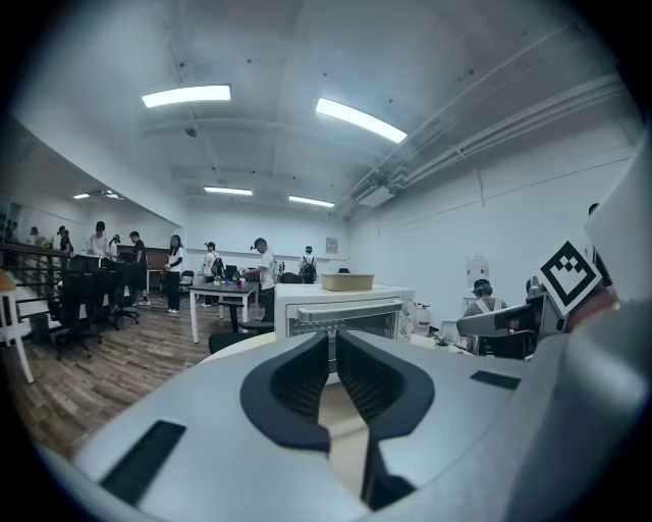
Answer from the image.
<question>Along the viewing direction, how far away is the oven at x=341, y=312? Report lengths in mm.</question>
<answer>Roughly 336 millimetres</answer>
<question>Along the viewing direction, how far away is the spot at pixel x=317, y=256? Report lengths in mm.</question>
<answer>Roughly 4960 millimetres</answer>
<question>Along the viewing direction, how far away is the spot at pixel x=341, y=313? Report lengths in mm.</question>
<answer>Roughly 336 millimetres</answer>
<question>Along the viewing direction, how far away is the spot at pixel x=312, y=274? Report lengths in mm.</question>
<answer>Roughly 3755 millimetres</answer>
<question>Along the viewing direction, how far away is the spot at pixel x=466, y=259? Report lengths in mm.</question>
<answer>Roughly 1786 millimetres</answer>
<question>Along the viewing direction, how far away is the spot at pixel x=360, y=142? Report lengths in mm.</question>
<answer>Roughly 2379 millimetres</answer>
